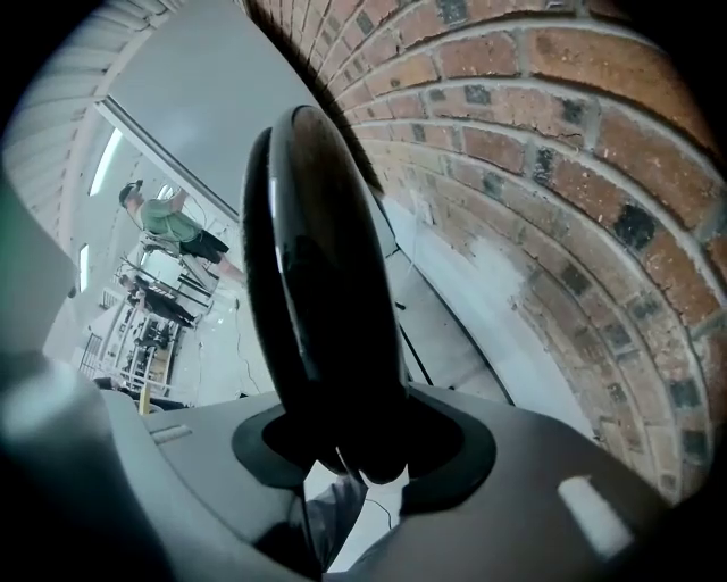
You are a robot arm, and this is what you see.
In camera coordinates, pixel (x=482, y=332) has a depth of 53 cm.
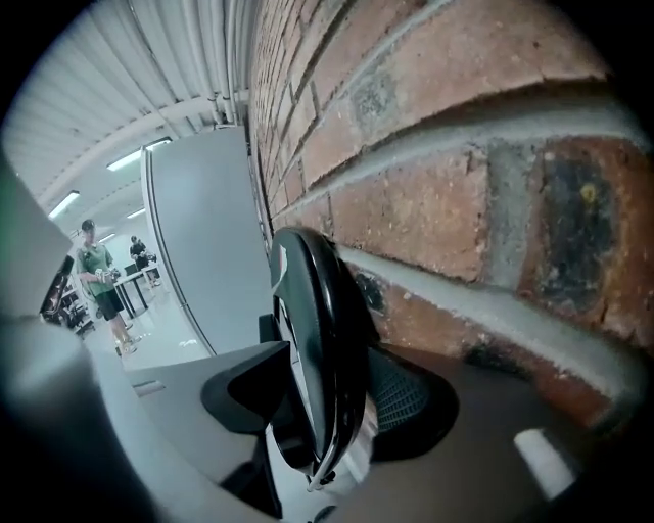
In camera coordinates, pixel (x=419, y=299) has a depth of 7 cm.
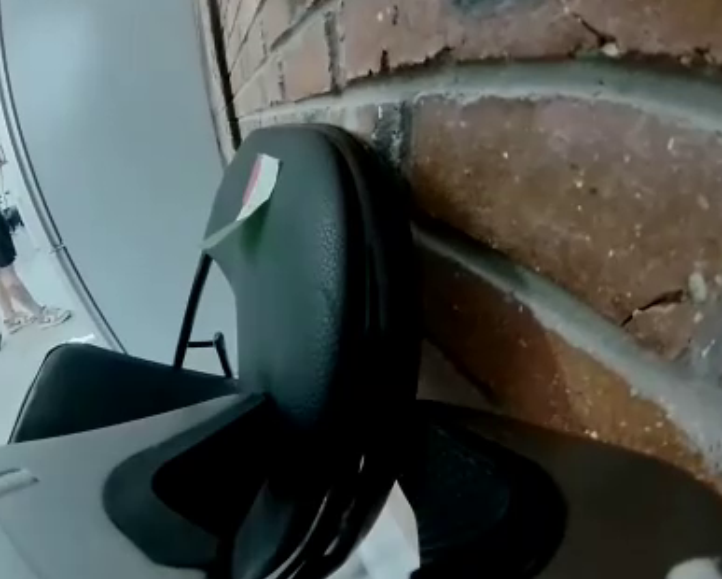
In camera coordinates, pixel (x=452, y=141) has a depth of 8 cm.
